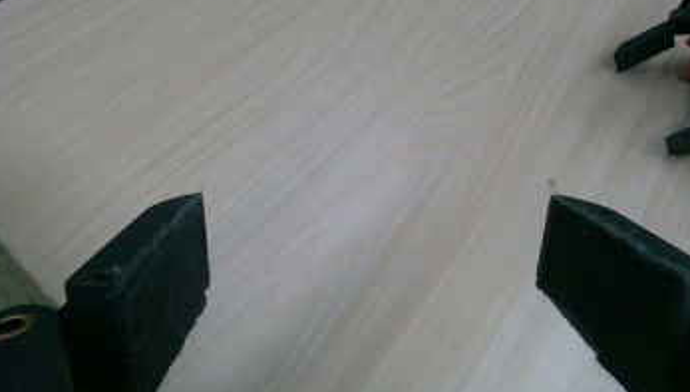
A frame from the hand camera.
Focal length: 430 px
Does the spot at (168,233) appear closer to the camera than the spot at (402,267) in this picture?

Yes

What is the depth value of the spot at (605,190)? [cm] Number only.

28.8

Check which of the spot at (541,337) and the spot at (673,325) is farther from the camera.

spot at (541,337)

closer to camera: the spot at (38,311) or the spot at (68,84)?

spot at (38,311)

